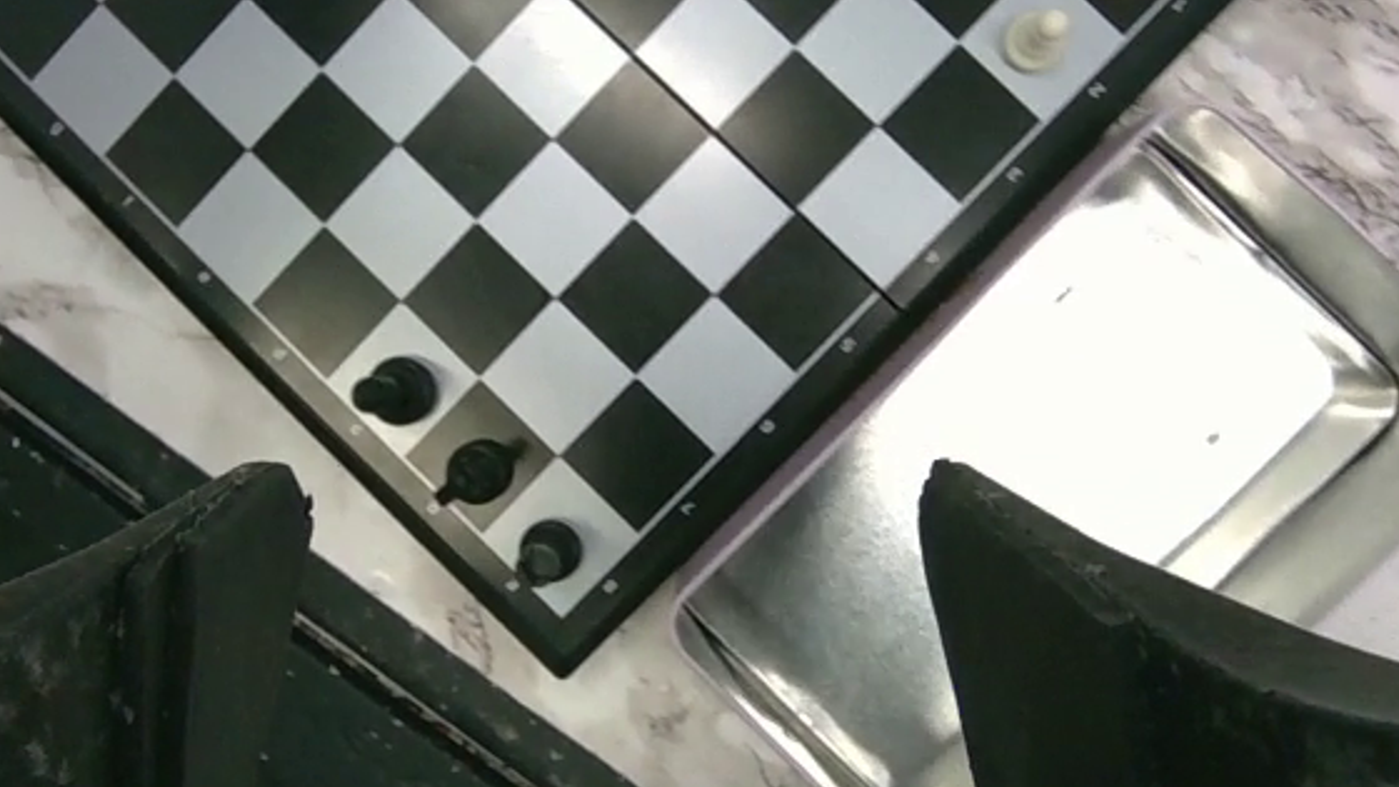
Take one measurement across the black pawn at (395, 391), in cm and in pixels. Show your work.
Real size ~ 2.3 cm
Edge pixels: (353, 391), (438, 391)
Apparent size = 438 - 353 = 85 px
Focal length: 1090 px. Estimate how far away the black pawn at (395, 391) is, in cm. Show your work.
Depth = focal length * real size / apparent size = 1090 * 2.3 / 85 = 29.5 cm
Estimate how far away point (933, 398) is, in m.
0.309
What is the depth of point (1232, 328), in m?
0.304
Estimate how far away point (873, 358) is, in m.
0.300
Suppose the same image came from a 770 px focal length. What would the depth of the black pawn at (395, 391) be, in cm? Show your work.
Depth = focal length * real size / apparent size = 770 * 2.3 / 85 = 20.8 cm
